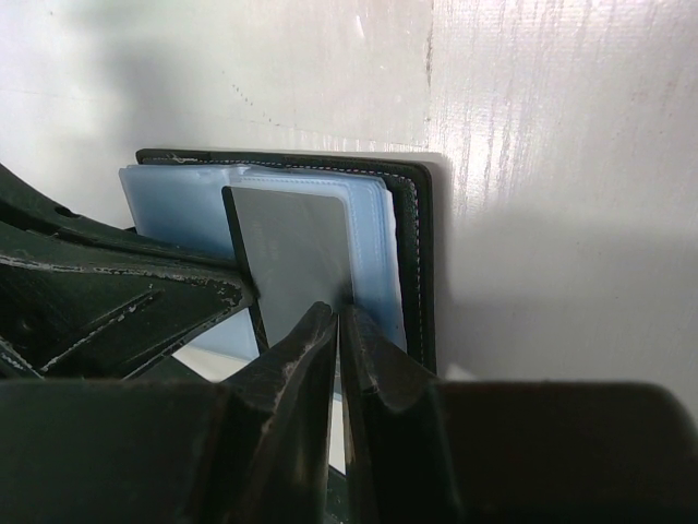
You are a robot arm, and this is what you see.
Distance from the surface at (485, 25) to the surface at (531, 312)? Tell me briefly.

7.4 cm or so.

Distance from the surface at (182, 271) to the surface at (421, 40)? Tell me briefly.

11.6 cm or so.

Distance from the surface at (109, 331) to the surface at (286, 231)? Tell me briefly.

8.2 cm or so.

how far away is the surface at (286, 231) from the camera in this shot
Answer in a sentence.

The depth is 15.3 cm.

Could you estimate how far the surface at (182, 271) is from the camera? Answer in a sentence.

It's 16.4 cm away.

What depth would a depth sensor at the camera report for the surface at (531, 312)? Tell me briefly.

About 11.8 cm from the camera.

